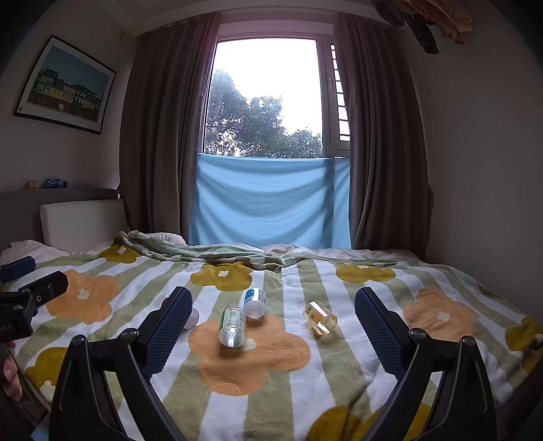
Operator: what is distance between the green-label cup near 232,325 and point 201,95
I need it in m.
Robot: ~1.379 m.
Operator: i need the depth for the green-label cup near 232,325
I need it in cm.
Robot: ~39.7 cm.
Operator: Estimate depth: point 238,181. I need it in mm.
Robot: ~1325 mm.
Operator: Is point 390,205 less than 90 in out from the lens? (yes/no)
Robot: Yes.
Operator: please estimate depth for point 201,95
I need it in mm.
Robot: ~1129 mm.
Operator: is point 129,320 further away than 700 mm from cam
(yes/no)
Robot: No.
